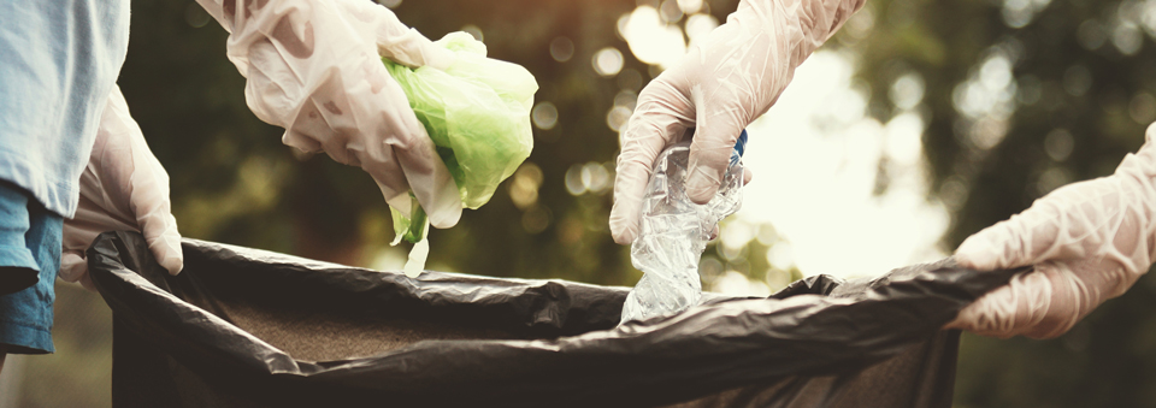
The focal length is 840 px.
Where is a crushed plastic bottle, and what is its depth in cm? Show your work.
Location: (677, 234)
Edges: (646, 318), (744, 130)
Size in the image = √((744 − 646)² + (318 − 130)²) = 212 px
Actual size ≈ 16.5 cm
Distance = focal length × actual size / size in the image = 840 × 16.5 / 212 = 65.4 cm
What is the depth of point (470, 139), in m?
0.539
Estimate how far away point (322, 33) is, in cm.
50.8
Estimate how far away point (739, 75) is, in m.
0.555
